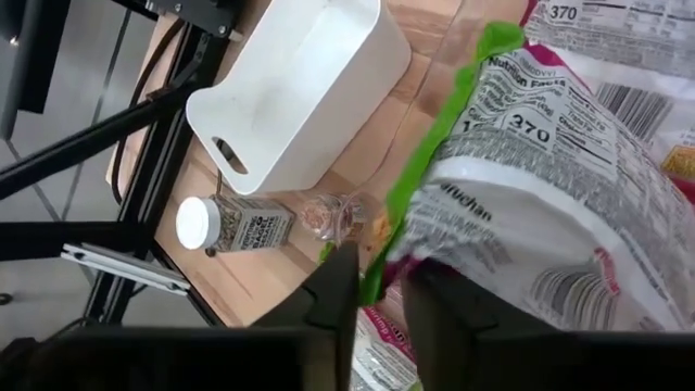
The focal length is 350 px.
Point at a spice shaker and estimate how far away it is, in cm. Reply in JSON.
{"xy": [225, 223], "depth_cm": 30.1}
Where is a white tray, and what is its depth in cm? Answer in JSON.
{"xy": [321, 63], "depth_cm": 36.1}
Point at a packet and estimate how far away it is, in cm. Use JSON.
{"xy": [621, 39], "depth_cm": 15.8}
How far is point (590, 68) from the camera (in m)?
0.17
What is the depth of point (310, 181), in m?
0.35
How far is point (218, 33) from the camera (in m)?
0.42
